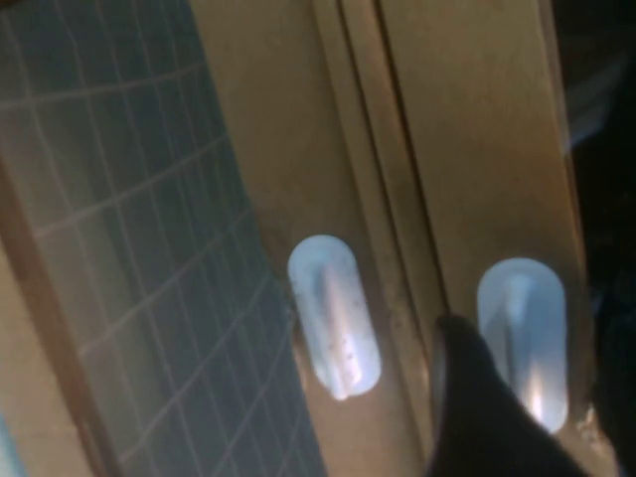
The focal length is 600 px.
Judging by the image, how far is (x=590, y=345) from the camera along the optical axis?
11.5 cm

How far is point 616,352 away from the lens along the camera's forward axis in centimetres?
10.4

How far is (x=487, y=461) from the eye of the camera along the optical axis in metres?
0.069

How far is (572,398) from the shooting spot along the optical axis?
0.400 ft

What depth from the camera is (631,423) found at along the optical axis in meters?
0.100

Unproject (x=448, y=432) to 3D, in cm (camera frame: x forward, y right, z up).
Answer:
(7.6, 1.7, -2.4)

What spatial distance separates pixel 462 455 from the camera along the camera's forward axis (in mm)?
71

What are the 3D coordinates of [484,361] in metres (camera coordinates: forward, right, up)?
(0.096, 0.028, -0.018)

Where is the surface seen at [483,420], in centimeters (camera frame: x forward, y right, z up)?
(7.9, 2.3, -2.3)

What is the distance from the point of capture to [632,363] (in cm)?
10.0

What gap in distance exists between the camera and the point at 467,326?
0.358ft

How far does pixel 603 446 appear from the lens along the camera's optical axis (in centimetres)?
11.0
